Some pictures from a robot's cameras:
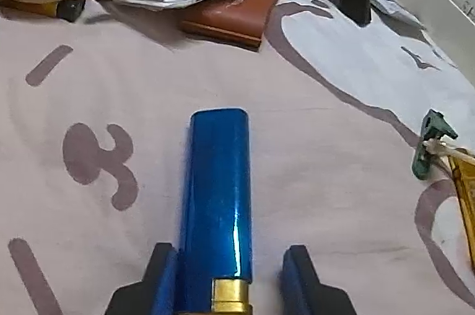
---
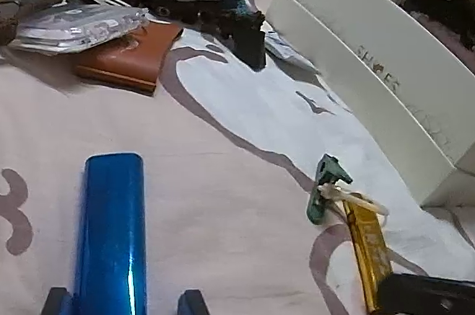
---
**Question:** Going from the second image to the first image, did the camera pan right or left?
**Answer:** left

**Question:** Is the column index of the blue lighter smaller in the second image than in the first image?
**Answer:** yes

